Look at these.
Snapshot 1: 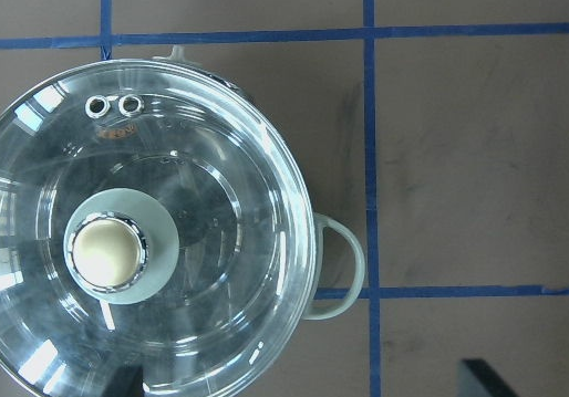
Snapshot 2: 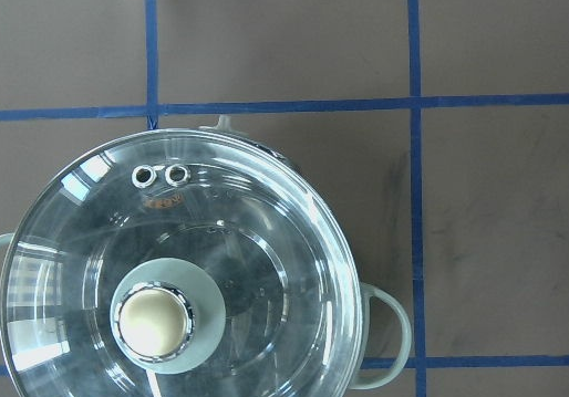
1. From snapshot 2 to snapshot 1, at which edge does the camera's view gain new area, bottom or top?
bottom
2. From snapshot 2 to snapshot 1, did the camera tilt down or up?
down
